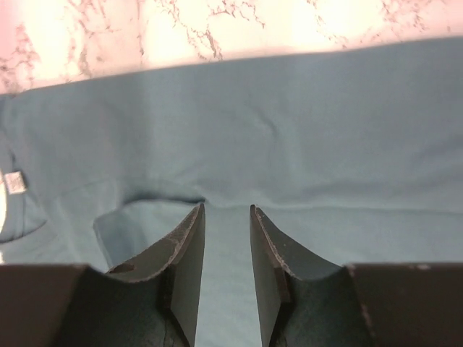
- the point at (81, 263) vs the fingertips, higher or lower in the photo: lower
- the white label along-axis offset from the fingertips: 0.139 meters
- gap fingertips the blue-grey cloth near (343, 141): 0.159 meters
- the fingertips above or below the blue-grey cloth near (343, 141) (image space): below
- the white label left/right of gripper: left
